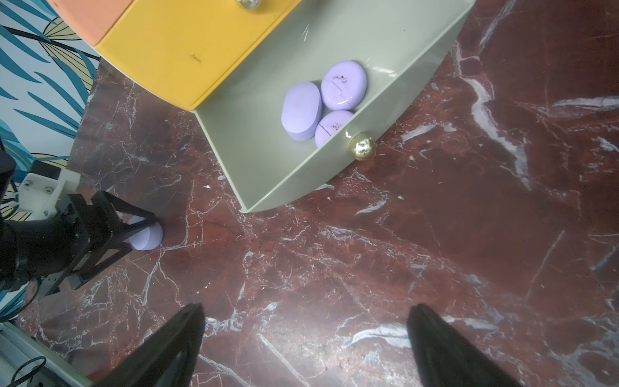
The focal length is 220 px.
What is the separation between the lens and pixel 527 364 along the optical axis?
0.535 feet

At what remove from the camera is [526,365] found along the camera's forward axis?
0.163 metres

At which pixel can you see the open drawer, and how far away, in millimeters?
[285,181], 172 millimeters

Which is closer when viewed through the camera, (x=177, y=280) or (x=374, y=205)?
(x=374, y=205)

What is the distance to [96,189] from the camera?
447 mm

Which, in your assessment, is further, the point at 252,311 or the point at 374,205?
the point at 252,311

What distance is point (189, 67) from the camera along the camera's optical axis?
18.8 centimetres

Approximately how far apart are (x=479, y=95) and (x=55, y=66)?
0.886 meters

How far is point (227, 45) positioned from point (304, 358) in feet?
0.950

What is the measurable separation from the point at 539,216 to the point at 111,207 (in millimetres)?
442

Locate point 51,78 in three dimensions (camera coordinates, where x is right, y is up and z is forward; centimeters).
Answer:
(-62.7, 26.0, 53.8)

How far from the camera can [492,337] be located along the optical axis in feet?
0.569

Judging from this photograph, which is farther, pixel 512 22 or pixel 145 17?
pixel 512 22

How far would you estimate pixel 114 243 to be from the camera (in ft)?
0.862

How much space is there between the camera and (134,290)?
0.341 m

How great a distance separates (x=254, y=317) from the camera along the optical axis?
0.837ft

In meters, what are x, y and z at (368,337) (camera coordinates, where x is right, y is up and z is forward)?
(0.061, -0.130, 0.206)

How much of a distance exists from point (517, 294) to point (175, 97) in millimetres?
330
